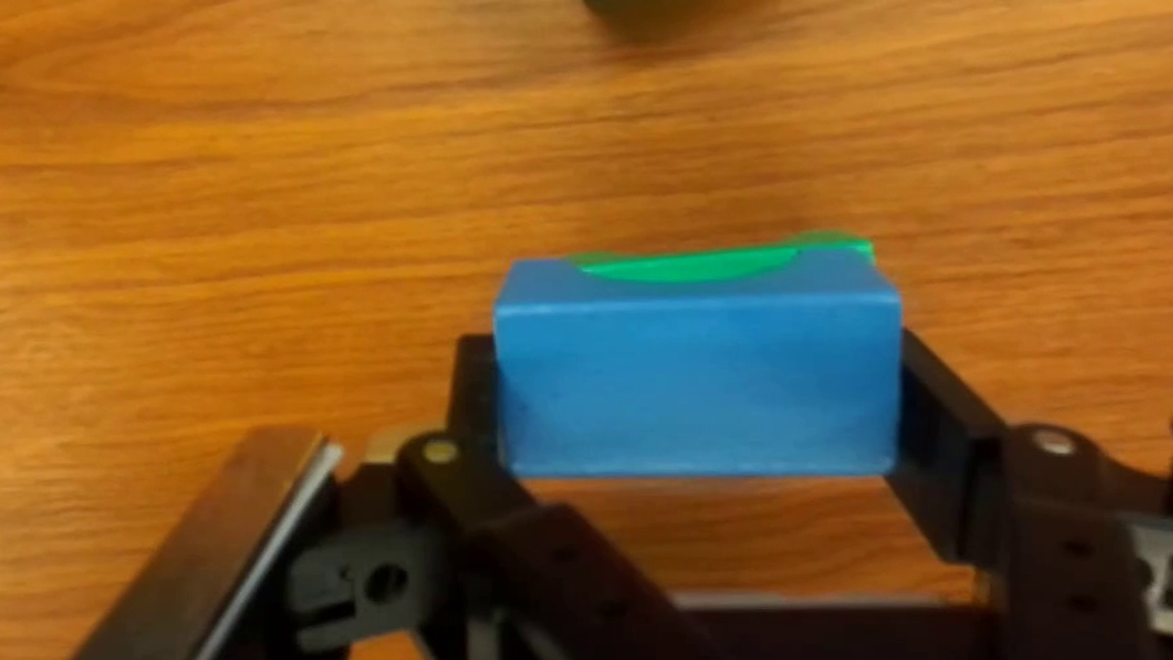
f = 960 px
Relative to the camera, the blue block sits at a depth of 0.150 metres.
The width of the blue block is 0.039 metres.
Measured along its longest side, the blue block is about 0.062 metres.
